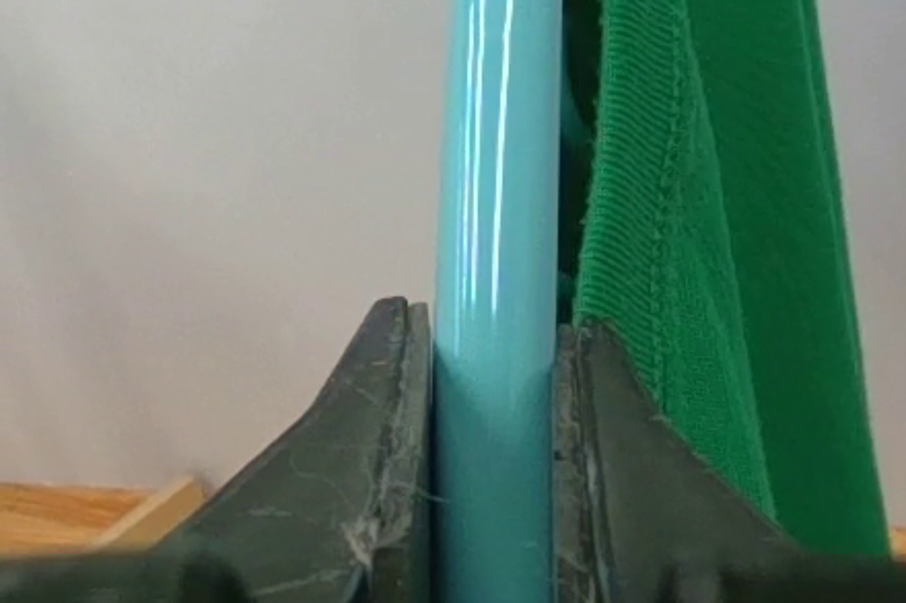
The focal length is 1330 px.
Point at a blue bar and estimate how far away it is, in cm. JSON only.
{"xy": [501, 101], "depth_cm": 12.9}
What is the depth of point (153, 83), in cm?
64.3
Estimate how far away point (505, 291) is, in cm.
12.3
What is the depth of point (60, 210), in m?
0.70
